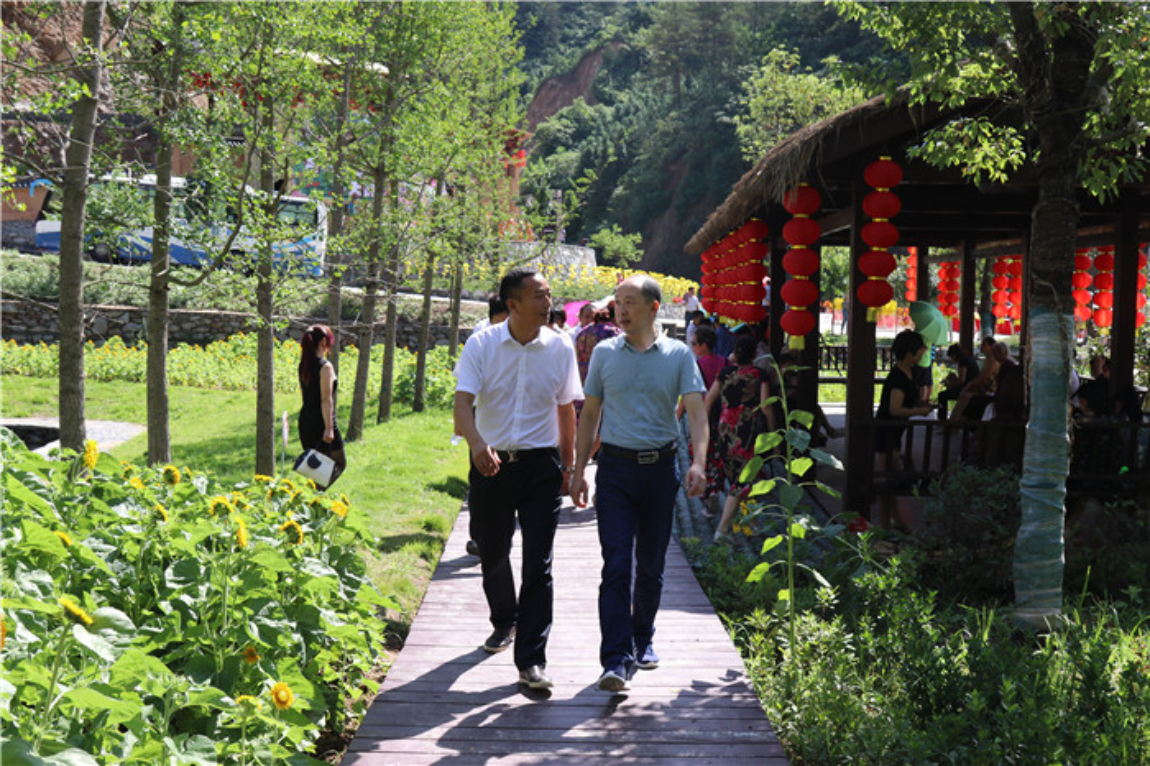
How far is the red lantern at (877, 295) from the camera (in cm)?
777.7
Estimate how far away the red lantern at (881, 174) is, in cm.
761.3
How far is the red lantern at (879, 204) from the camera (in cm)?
771.5
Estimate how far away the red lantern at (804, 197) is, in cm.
848.4
